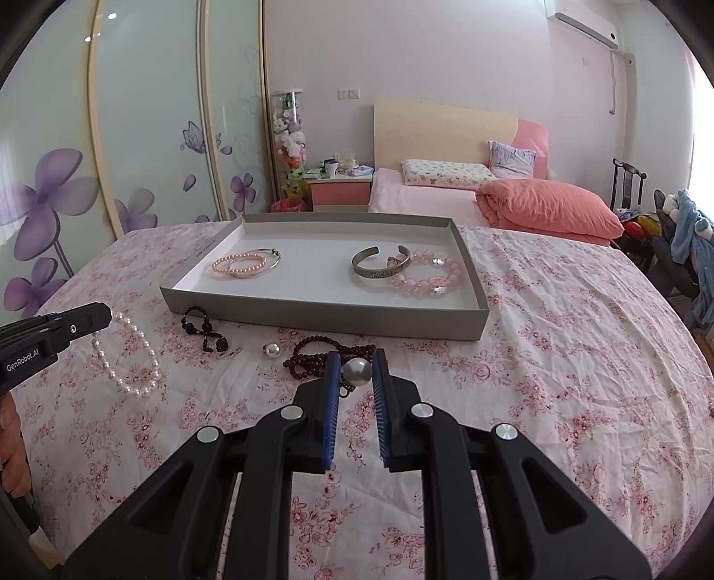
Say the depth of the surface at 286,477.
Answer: Approximately 0.05 m.
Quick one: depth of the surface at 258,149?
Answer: Maybe 1.86 m.
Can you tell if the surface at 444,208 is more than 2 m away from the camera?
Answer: no
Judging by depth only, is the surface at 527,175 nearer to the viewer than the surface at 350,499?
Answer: no
